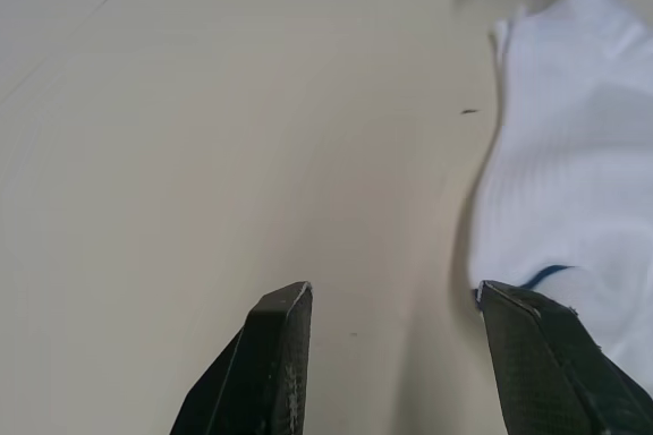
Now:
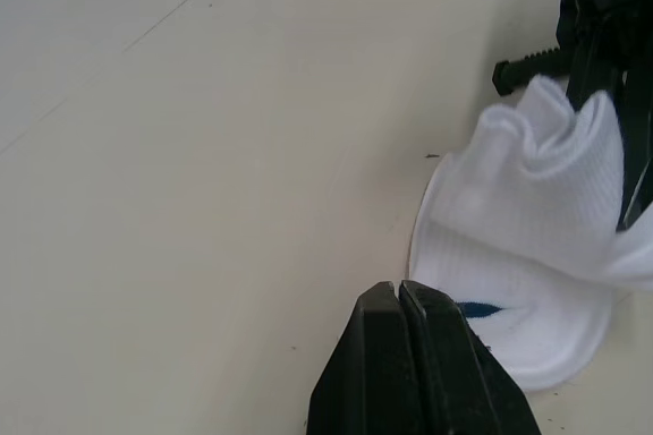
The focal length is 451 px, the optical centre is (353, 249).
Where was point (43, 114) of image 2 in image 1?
[12, 91]
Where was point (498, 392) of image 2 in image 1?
on the gripper
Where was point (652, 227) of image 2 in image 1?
out of view
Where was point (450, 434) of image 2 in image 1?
on the gripper
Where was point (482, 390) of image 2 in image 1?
on the gripper
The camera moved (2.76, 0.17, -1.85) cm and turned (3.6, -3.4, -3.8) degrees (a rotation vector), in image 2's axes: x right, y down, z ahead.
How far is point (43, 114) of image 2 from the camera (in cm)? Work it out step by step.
Match in image 1: (12, 91)
Lens distortion: small
Without the rotation = (12, 91) rotated by (-3.6, 3.4, 3.8) degrees = (68, 108)
Disparity in x = 68 - 43 = 25 px
Pixels from centre = 68 - 353 = -285 px
Depth = (focal length * move right - pixels from centre * move ahead) / disparity = (451 * 2.76 - (-285) * (-1.85)) / 25 = (1244.76 - 527.25) / 25 = 717.51 / 25 = 28.7 cm
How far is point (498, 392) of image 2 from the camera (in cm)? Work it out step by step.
Match in image 1: it moves with the camera, so can't triangulate
Estimated depth: about 6.3 cm
